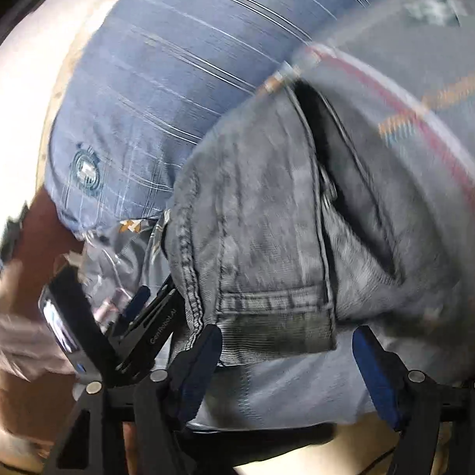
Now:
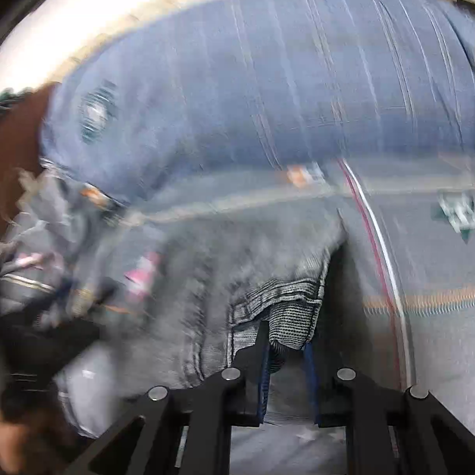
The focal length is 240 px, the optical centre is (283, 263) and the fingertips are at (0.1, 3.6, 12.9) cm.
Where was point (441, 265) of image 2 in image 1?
[452, 63]
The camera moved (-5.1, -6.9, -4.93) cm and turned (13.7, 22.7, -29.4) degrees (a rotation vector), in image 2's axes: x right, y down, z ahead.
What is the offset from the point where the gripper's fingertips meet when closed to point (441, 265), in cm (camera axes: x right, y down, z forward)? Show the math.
Same point in image 1: (452, 63)
Lens distortion: too large to triangulate
Depth by eye ≈ 25.3 cm
Right of the camera ≈ 19.6 cm
Down from the camera ≈ 0.3 cm
Offset = (right, down, depth) - fingertips = (19.6, 0.3, 25.3) - (0.1, 3.6, 12.9) = (19.5, -3.3, 12.4) cm
Between the fingers? no
